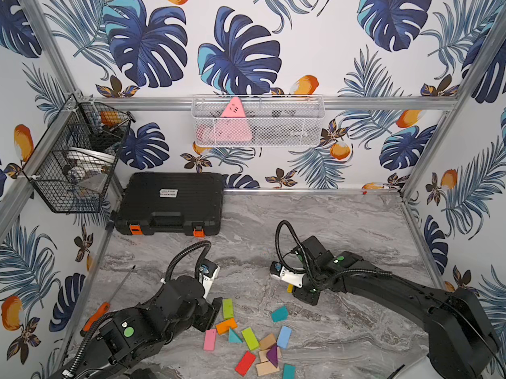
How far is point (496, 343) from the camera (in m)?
0.470
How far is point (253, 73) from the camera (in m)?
0.896
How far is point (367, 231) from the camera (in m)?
1.115
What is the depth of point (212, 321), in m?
0.650
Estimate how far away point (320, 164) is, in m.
1.183
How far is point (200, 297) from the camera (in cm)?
52.8
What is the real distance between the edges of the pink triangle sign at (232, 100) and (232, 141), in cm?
11.9
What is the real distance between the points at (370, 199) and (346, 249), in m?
0.285
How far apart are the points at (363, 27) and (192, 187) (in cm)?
74.5
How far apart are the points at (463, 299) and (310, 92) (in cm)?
72.8
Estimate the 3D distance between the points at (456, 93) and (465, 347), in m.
0.833
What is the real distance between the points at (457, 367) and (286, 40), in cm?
83.3
